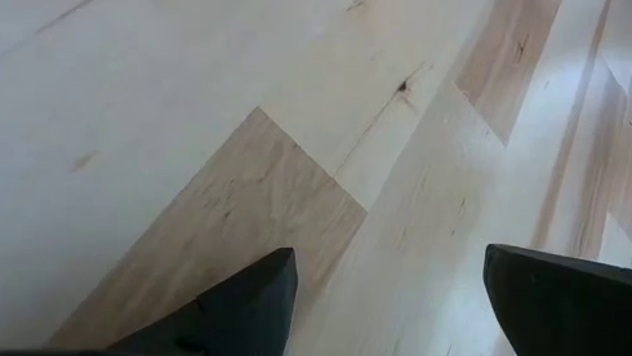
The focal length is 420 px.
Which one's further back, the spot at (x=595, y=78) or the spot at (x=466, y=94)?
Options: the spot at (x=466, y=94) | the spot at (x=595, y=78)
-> the spot at (x=595, y=78)
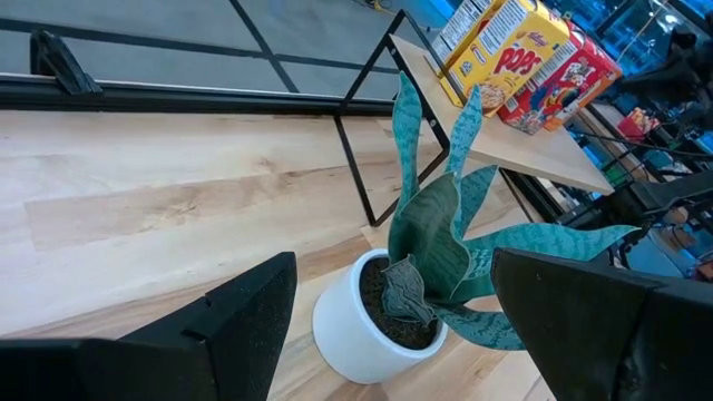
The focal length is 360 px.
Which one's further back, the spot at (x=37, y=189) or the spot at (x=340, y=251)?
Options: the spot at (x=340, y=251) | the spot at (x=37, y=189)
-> the spot at (x=340, y=251)
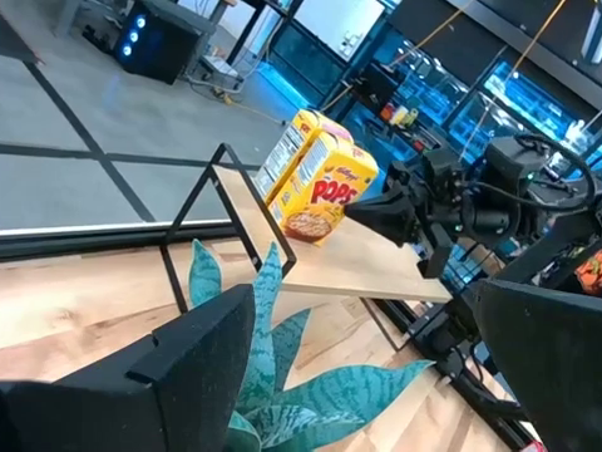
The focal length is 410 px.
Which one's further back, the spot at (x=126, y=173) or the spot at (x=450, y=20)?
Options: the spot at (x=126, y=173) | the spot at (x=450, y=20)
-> the spot at (x=450, y=20)
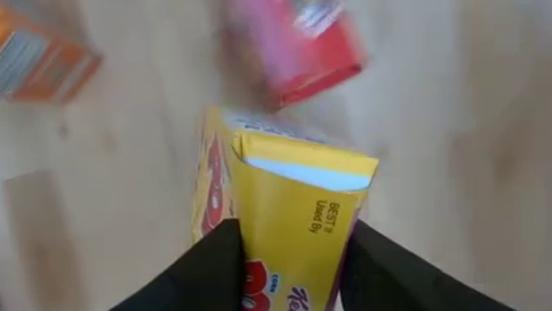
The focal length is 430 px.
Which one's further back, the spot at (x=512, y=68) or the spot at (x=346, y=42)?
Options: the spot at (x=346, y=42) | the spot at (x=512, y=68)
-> the spot at (x=512, y=68)
